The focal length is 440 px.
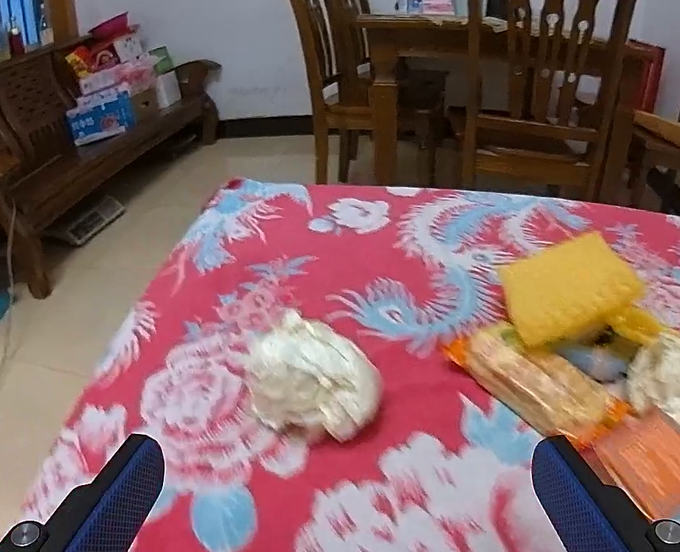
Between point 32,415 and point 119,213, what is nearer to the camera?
point 32,415

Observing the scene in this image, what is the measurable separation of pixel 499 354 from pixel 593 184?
989 mm

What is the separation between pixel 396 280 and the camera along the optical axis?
331 mm

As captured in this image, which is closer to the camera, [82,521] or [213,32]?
[82,521]

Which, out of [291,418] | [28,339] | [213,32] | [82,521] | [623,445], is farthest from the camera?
[213,32]

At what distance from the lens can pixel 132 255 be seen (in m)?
1.531

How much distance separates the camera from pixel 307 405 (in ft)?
0.670

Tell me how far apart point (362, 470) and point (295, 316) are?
8.3 centimetres

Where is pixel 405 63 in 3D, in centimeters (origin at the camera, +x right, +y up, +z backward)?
(34.6, 116.5, -218.1)

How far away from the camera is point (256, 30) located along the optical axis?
225.5 centimetres

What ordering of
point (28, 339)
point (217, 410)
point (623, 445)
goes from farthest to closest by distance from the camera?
point (28, 339)
point (217, 410)
point (623, 445)

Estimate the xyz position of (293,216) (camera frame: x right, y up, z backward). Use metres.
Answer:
(-0.046, 0.058, -0.425)

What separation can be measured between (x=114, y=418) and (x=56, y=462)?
47 mm

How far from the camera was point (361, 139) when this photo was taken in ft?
7.700

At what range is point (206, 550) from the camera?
16.3 centimetres

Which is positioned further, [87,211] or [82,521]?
[87,211]

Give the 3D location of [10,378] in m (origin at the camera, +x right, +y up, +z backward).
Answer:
(-0.990, -0.281, -1.015)

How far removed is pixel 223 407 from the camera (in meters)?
0.234

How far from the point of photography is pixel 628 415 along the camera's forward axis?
0.194 meters

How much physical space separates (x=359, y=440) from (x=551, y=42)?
0.977m

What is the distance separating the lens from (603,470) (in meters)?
0.141

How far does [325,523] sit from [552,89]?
1.077 metres

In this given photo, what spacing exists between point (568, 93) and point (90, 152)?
189.3 cm
